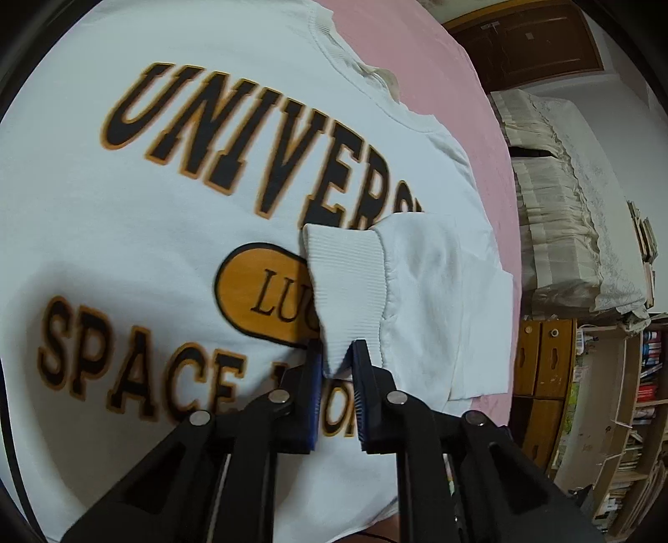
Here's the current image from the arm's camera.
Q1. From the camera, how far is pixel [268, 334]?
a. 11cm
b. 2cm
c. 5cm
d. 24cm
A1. a

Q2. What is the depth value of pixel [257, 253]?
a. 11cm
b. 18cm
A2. a

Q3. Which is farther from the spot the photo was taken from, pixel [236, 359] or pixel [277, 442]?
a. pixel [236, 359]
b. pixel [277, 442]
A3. a

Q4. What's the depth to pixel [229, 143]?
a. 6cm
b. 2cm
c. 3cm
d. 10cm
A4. d

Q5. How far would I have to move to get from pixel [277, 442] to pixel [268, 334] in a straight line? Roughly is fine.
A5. 5cm

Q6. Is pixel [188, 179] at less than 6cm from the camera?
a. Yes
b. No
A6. b

